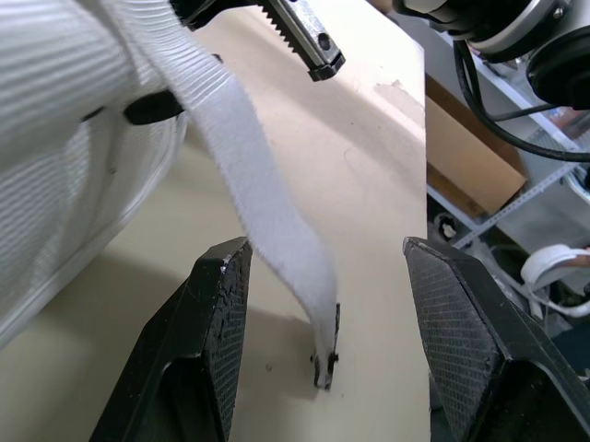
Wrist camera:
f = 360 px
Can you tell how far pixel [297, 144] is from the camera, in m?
about 0.19 metres
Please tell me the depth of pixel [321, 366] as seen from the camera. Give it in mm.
about 100 millimetres
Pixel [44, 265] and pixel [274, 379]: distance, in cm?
about 6 centimetres
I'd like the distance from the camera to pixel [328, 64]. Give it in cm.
about 11 centimetres
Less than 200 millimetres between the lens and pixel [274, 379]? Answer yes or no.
yes
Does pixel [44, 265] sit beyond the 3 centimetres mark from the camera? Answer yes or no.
yes
